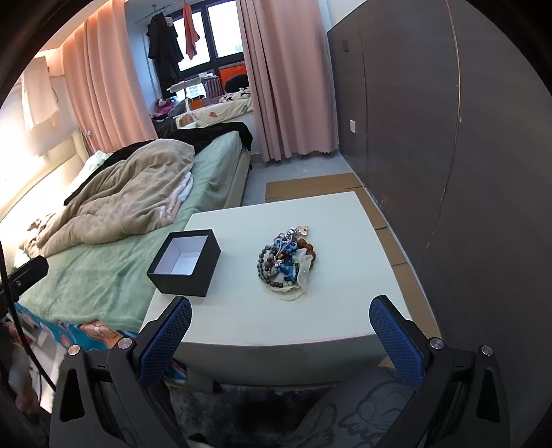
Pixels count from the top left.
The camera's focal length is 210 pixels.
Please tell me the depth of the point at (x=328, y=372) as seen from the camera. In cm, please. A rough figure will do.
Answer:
From the viewpoint of this photo, the point at (x=328, y=372) is 38 cm away.
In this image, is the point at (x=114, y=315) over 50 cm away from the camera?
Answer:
no
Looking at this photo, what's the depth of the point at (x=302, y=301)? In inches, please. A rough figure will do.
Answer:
The depth of the point at (x=302, y=301) is 12 in.
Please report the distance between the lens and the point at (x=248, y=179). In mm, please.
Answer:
The distance from the camera to the point at (x=248, y=179) is 1716 mm.
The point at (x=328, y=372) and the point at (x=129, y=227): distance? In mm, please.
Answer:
Measured point to point, the point at (x=328, y=372) and the point at (x=129, y=227) are 632 mm apart.
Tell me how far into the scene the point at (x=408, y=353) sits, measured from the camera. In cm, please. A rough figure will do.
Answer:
The point at (x=408, y=353) appears at a camera distance of 6 cm.
